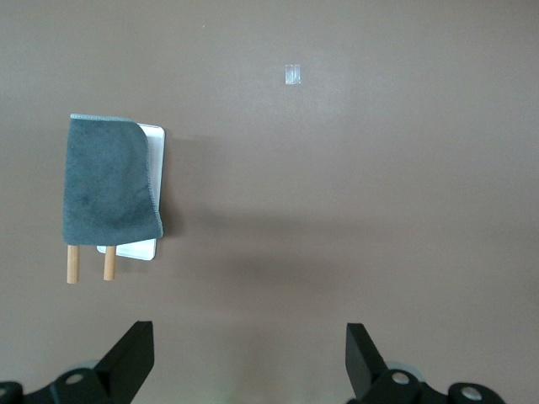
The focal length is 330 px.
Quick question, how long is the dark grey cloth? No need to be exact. 181 mm
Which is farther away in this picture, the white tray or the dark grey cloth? the white tray
